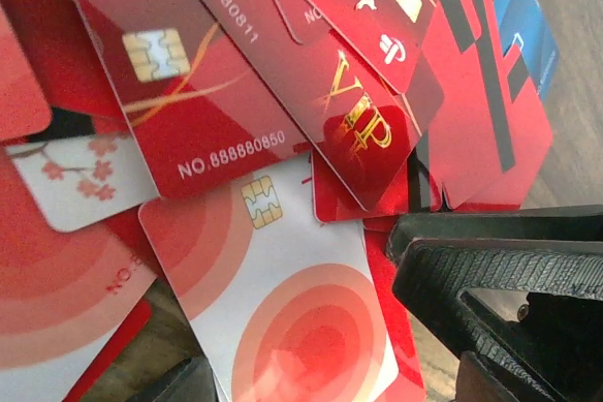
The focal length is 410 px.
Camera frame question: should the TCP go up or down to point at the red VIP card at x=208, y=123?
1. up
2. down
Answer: 1.
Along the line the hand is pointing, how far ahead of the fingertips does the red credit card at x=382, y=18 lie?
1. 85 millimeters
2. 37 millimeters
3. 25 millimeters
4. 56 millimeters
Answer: 4.
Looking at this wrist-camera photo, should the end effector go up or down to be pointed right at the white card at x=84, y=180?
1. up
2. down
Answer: 1.
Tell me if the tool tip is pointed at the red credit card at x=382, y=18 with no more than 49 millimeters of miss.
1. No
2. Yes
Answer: 1.
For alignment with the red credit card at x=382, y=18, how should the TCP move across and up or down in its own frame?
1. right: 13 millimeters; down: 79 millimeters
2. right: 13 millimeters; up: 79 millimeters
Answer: 2.
